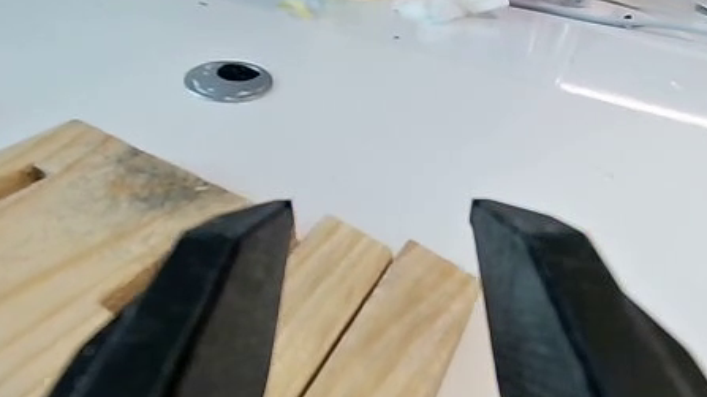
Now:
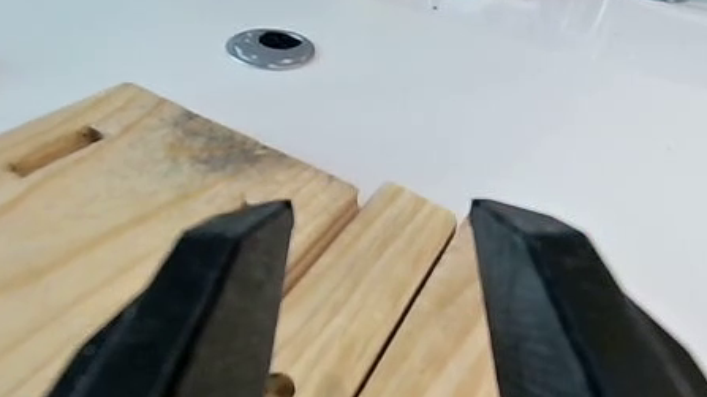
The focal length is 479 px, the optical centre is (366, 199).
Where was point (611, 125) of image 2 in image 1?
[558, 153]
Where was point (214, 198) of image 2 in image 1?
[149, 237]
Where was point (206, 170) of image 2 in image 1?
[144, 207]
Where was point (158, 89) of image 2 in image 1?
[111, 124]
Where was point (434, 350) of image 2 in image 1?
[356, 387]
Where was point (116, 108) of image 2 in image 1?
[61, 146]
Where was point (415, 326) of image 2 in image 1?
[340, 363]
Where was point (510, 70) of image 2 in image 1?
[464, 99]
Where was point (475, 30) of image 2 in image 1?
[433, 60]
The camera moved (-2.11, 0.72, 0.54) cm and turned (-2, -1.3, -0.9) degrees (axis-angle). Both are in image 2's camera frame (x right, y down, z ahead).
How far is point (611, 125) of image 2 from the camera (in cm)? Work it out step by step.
Same point in image 1: (558, 153)
Lens distortion: small
Without the rotation = (558, 153) rotated by (2, 1.3, 0.9) degrees = (572, 139)
Disparity in x = 572 − 611 = -39 px
Pixels from centre = 572 − 366 = 206 px
Depth = (focal length × move right − pixels from centre × move ahead) / disparity = (479 × (-2.11) − 206 × 0.54) / (-39) = (-1010.69 − 111.24) / (-39) = -1121.93 / (-39) = 28.8 cm
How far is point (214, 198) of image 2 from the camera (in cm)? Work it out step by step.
Same point in image 1: (149, 237)
Lens distortion: small
Without the rotation = (149, 237) rotated by (2, 1.3, 0.9) degrees = (162, 217)
Disparity in x = 162 − 214 = -52 px
Pixels from centre = 162 − 366 = -204 px
Depth = (focal length × move right − pixels from centre × move ahead) / disparity = (479 × (-2.11) − (-204) × 0.54) / (-52) = (-1010.69 − (-110.16)) / (-52) = -900.53 / (-52) = 17.3 cm
